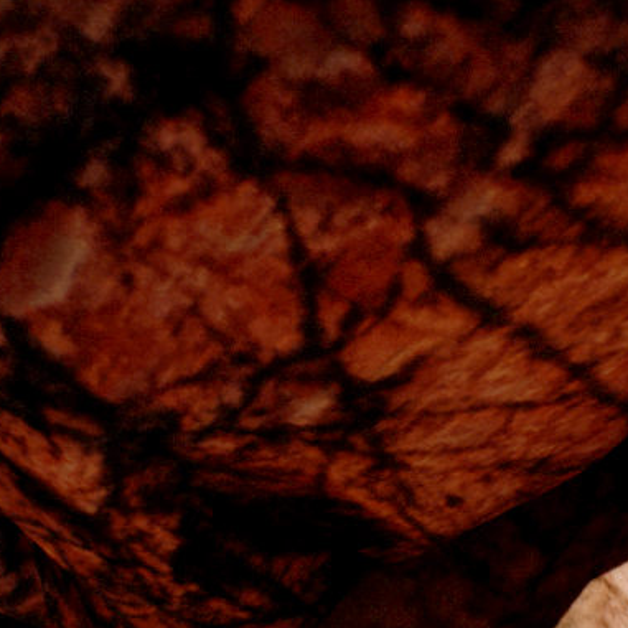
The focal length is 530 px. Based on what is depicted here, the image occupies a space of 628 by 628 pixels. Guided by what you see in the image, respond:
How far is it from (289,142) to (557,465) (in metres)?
3.16

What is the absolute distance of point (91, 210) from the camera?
3.04 meters

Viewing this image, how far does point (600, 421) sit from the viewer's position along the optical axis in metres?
3.79

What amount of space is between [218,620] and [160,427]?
7.96 feet

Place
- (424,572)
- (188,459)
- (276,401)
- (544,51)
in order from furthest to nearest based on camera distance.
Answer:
(424,572) > (188,459) > (276,401) > (544,51)

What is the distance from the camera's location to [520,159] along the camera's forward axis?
280cm

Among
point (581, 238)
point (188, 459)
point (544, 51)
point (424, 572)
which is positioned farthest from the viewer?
point (424, 572)

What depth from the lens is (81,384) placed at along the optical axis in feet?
11.1

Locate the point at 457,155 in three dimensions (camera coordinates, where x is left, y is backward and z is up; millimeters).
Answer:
(-748, -2839, 796)

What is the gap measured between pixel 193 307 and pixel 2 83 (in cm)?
143

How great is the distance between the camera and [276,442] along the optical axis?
355 centimetres

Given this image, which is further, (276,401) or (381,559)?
(381,559)

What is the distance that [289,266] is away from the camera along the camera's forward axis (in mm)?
3056

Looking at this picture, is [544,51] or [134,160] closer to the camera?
[544,51]

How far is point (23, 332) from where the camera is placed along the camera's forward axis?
10.9 ft

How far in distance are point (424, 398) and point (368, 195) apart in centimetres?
134

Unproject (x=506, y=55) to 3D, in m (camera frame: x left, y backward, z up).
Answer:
(-0.94, -2.70, 1.22)

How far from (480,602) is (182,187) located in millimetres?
3833

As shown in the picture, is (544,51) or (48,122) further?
(48,122)

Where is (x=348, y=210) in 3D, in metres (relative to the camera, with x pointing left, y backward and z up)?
(-0.19, -2.95, 0.54)

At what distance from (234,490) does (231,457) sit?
0.45 meters

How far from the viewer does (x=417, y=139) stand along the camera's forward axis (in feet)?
9.31

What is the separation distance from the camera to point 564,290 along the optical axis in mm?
3057
